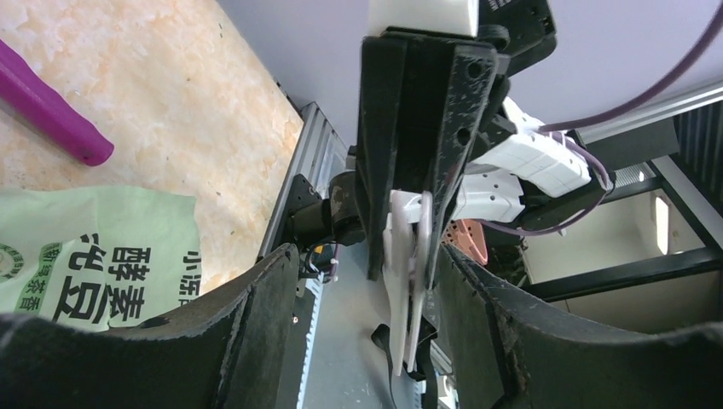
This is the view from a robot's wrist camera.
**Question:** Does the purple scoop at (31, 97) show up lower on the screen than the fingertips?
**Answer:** no

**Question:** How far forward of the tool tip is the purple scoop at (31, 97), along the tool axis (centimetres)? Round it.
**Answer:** 14

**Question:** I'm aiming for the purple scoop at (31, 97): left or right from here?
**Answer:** left

